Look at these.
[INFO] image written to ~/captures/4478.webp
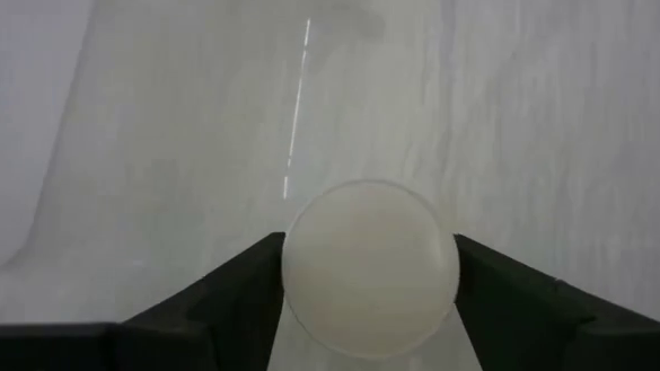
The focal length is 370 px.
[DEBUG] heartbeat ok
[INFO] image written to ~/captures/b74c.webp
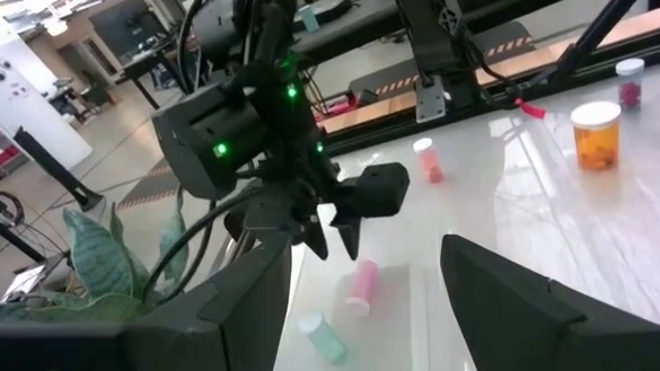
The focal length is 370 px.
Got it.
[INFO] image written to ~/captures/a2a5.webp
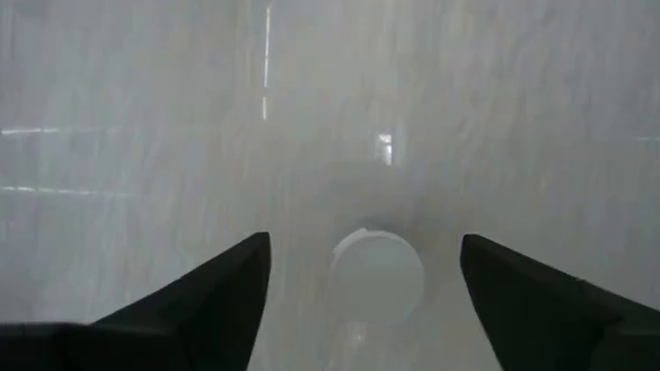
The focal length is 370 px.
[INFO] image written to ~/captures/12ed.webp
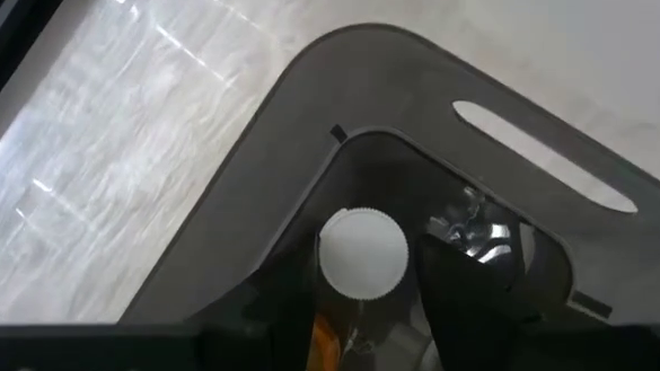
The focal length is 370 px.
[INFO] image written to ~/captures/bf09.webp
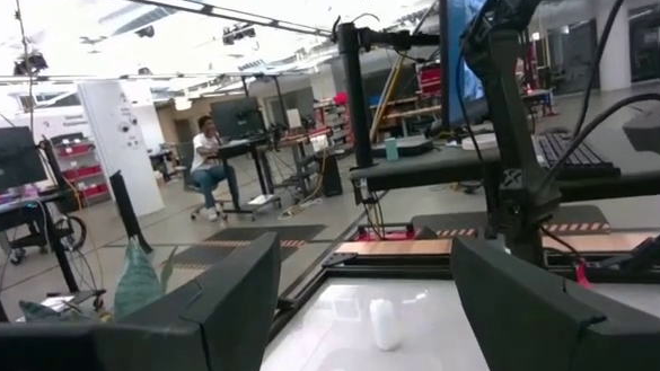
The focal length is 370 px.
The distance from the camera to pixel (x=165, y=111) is 5262 mm.
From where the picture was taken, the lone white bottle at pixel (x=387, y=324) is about 486 mm away.
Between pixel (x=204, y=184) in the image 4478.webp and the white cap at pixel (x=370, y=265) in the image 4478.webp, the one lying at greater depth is pixel (x=204, y=184) in the image 4478.webp.
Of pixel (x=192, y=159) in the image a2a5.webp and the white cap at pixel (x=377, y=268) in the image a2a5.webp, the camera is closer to the white cap at pixel (x=377, y=268) in the image a2a5.webp.
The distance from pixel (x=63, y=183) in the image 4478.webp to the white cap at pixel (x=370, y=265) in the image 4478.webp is 156 mm.
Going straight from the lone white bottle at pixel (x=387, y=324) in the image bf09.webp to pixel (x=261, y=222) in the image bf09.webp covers 3736 mm.
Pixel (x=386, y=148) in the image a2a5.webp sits 157 mm from the camera.
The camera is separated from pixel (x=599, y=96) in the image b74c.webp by 496 mm.
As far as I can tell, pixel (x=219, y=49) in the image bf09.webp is 4999 mm from the camera.
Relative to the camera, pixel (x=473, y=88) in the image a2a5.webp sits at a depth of 155 mm.
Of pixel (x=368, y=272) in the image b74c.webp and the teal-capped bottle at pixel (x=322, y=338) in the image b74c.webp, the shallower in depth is the teal-capped bottle at pixel (x=322, y=338) in the image b74c.webp.
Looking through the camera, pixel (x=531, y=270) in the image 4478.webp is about 81 mm away.
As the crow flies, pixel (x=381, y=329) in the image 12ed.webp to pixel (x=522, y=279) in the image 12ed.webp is 65 mm.
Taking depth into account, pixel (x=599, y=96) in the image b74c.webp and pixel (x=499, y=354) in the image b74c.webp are 562 mm apart.
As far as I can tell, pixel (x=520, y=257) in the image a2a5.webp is 88 mm from the camera.
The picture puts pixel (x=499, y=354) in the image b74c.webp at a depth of 76 mm.
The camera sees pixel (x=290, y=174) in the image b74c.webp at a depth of 316 mm.
